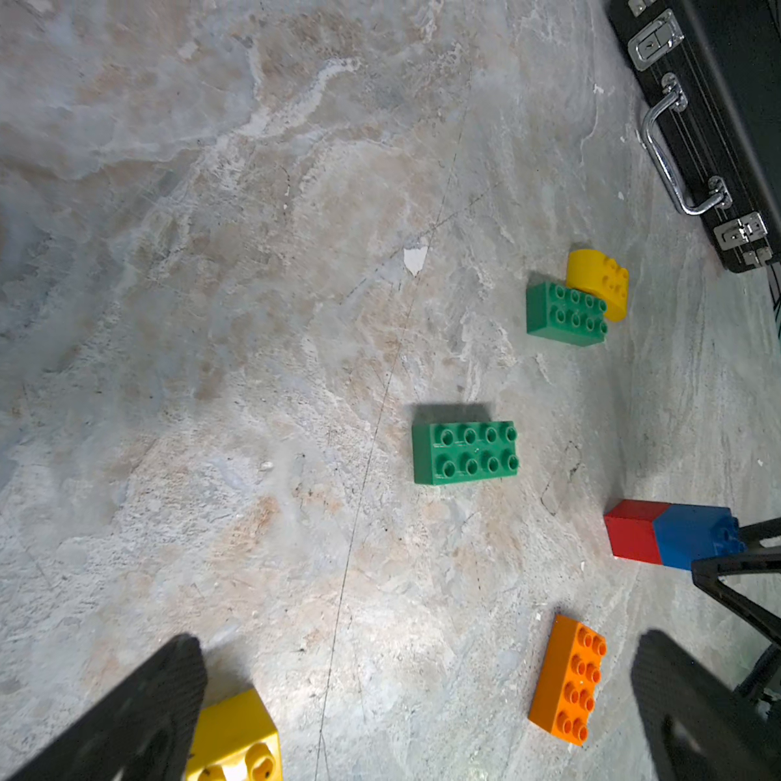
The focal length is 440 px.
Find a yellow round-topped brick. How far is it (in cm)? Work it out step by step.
Position in the image: (597, 274)
Opposite edges: (569, 255), (626, 302)
Apparent size = √((626 - 569)² + (302 - 255)²) = 74 px
Actual size ≈ 5.9 cm
Depth = focal length × actual size / apparent size = 440 × 5.9 / 74 = 35.1 cm
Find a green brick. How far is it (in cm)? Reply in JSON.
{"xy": [457, 451], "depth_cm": 25.0}
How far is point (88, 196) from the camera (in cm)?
18.2
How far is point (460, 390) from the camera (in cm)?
27.9
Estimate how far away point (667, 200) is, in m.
0.449
